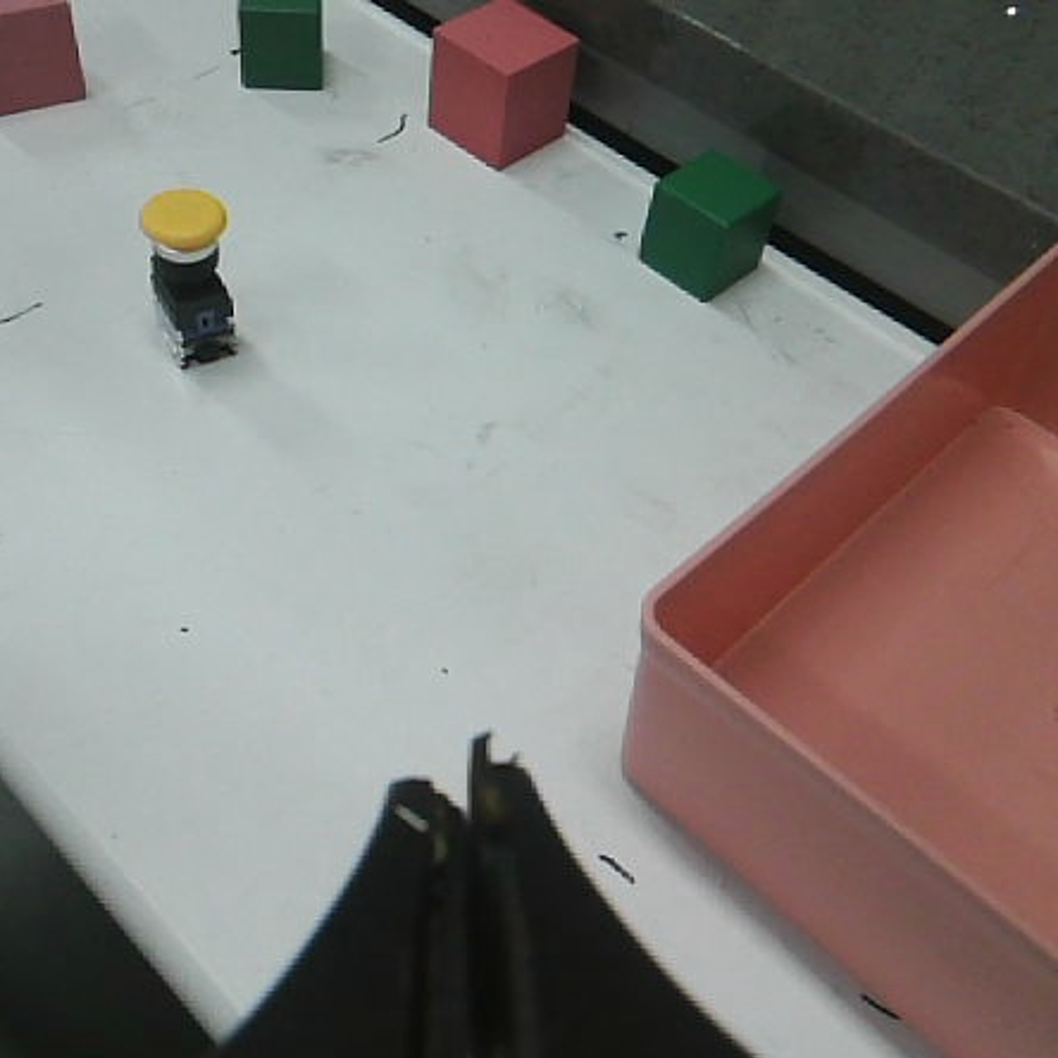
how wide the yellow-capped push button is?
Best guess: 36 millimeters.

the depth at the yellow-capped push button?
516 millimeters.

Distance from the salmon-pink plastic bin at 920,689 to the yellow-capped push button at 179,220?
It's about 370 millimeters.

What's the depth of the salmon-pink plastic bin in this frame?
Depth: 478 millimeters.

